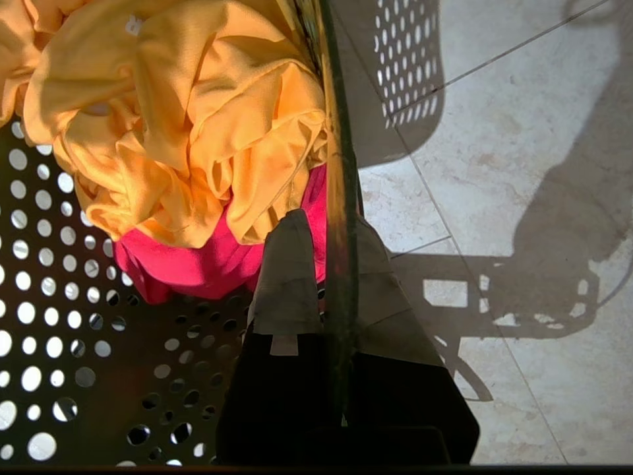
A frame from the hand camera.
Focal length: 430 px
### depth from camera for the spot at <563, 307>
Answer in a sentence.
The z-distance from the camera to the spot at <563, 307> is 66 centimeters.

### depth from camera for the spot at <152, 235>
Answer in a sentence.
The z-distance from the camera to the spot at <152, 235> is 28 centimeters.

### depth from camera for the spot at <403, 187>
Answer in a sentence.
The z-distance from the camera to the spot at <403, 187> is 61 centimeters.

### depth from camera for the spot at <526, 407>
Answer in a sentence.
The z-distance from the camera to the spot at <526, 407> is 77 centimeters.

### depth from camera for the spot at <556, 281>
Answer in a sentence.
The z-distance from the camera to the spot at <556, 281> is 64 centimeters.

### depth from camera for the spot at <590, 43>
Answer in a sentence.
The z-distance from the camera to the spot at <590, 43> is 48 centimeters.

